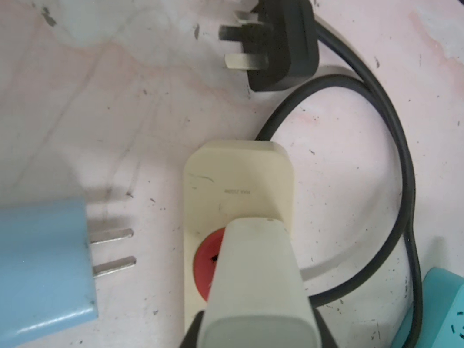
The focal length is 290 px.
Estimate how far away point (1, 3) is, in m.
0.099
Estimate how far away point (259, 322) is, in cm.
6.1
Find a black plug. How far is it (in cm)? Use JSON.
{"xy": [277, 31], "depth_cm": 11.9}
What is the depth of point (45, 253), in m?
0.095
